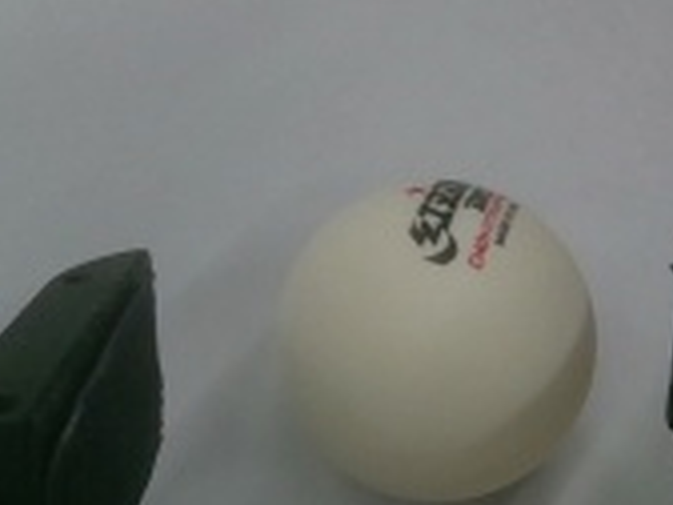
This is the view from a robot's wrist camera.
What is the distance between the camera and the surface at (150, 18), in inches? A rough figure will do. 6
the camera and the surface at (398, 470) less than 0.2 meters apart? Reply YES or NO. YES
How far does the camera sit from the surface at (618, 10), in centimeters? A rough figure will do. 17
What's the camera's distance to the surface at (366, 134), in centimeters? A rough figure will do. 15
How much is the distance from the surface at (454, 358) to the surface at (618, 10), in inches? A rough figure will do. 4
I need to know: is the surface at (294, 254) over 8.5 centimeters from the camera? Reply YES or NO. YES
